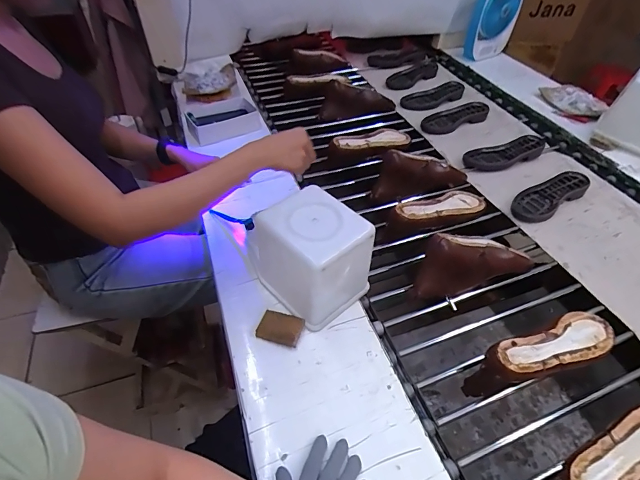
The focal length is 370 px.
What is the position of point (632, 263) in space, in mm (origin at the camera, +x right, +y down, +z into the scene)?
(666, 50, 793)

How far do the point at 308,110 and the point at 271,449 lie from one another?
1026 mm

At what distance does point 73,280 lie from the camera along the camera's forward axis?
0.736 meters

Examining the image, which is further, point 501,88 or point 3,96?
point 501,88

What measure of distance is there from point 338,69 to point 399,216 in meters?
0.905

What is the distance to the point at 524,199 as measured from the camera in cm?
92.1

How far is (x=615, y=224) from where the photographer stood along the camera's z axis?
0.883 meters

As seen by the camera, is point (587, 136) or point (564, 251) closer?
point (564, 251)

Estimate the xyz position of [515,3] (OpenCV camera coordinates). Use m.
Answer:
(0.745, -0.902, 1.420)

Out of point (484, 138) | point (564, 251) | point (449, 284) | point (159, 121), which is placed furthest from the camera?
point (159, 121)

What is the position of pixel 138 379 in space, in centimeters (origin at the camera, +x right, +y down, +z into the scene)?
(-67.2, 51.8, 137.7)

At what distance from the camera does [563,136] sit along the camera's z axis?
3.729 ft

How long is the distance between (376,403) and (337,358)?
8.8 centimetres

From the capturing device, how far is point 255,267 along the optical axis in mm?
697

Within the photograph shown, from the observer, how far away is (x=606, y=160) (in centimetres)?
103.9

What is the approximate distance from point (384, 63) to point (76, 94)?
1.198m

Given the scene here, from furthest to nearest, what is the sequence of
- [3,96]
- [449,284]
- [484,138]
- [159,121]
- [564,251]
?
[159,121], [484,138], [564,251], [449,284], [3,96]

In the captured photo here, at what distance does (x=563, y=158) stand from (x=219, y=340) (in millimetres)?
1295

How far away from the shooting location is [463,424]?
71.2 cm

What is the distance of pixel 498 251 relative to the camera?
2.326ft

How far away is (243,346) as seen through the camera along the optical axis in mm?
598

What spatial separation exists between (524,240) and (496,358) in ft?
1.202

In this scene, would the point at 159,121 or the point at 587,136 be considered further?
the point at 159,121
